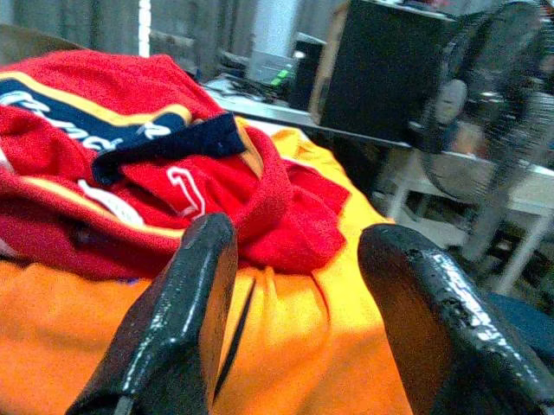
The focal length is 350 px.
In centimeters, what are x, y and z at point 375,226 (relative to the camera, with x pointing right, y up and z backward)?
(2.7, -0.7, -9.4)

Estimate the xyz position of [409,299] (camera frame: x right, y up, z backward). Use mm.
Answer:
(28, -20, -73)

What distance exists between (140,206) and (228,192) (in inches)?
2.56

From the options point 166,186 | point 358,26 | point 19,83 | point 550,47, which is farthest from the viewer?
point 358,26

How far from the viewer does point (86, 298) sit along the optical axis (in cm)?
19.1

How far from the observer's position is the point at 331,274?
9.98 inches

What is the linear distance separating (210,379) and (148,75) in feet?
1.679

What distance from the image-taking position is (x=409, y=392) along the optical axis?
3.09 inches

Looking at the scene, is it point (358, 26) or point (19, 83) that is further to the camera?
point (358, 26)

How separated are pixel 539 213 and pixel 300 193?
46.34 inches

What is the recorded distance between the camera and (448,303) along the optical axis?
0.204 feet

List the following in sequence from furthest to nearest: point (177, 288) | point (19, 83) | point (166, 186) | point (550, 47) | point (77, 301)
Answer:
point (550, 47) → point (19, 83) → point (166, 186) → point (77, 301) → point (177, 288)

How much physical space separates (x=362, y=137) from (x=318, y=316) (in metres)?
0.923

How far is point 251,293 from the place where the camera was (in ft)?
0.725

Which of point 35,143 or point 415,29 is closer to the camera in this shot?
point 35,143

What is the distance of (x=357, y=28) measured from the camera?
3.139ft

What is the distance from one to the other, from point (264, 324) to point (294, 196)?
0.470 ft

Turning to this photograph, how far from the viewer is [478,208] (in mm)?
869

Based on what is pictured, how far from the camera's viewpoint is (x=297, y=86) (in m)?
1.336

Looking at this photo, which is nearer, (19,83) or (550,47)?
(19,83)

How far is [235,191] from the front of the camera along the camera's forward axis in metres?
0.268

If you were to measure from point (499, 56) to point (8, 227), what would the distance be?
0.928 meters

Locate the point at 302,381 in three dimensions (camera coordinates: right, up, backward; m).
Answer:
(0.016, -0.107, -0.208)
